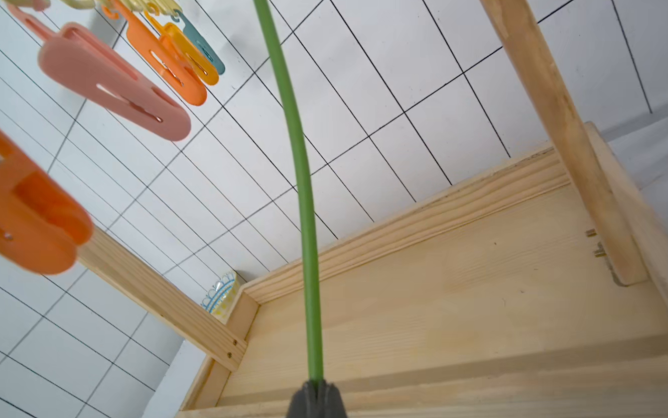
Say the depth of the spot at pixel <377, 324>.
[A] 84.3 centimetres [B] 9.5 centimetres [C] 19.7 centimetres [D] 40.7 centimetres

D

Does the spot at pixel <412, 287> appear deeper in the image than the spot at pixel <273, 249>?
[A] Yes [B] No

B

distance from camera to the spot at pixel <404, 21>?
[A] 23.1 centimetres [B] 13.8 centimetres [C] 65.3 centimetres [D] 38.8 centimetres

D

